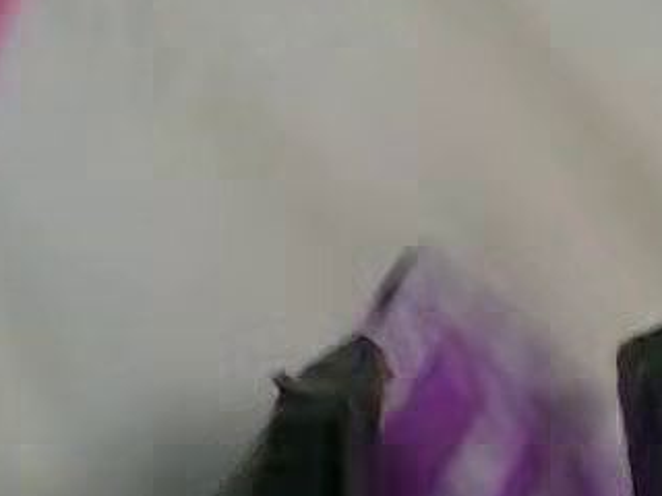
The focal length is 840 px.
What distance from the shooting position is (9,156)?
13.2 cm

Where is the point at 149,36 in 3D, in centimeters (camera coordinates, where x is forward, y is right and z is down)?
(14.4, -3.0, -3.5)

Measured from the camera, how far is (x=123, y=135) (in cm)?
13.6

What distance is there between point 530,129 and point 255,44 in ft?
0.169

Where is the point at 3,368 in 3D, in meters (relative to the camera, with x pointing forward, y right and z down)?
(0.118, -0.044, 0.016)

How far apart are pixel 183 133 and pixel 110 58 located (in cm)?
1.8

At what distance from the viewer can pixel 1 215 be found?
12.8cm

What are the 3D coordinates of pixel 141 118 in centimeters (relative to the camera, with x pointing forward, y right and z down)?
(13.7, -3.0, -2.1)

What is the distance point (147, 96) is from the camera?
13.9cm

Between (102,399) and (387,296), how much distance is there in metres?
0.043

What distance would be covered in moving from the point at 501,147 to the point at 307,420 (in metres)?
0.083

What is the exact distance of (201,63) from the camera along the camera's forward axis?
143 mm

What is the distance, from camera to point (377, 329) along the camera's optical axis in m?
0.124

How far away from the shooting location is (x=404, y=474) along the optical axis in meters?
0.108

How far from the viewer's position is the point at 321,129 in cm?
14.2

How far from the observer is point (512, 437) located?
0.113 metres
